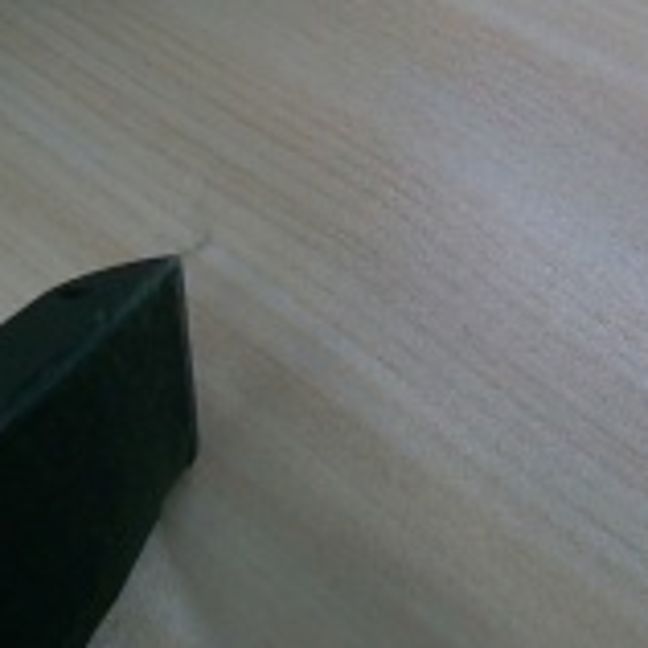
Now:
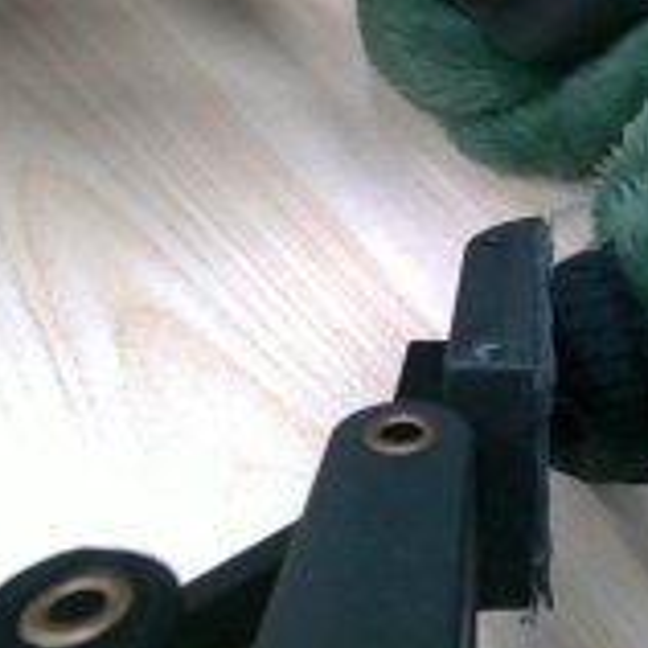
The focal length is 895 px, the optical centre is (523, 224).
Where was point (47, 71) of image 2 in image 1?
out of view
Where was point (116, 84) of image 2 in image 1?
out of view
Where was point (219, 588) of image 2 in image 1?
on the gripper
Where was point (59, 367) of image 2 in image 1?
out of view
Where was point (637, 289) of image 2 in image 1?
moved
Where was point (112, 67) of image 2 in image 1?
out of view
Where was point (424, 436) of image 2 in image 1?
on the gripper
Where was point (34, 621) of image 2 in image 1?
on the gripper
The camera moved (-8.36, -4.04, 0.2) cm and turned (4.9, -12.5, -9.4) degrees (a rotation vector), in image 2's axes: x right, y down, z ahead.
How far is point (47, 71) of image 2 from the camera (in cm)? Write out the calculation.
Match in image 1: out of view, so can't triangulate
Depth by eye ≈ 18.7 cm
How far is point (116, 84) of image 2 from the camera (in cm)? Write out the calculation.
Match in image 1: out of view, so can't triangulate
Depth by eye ≈ 18.2 cm
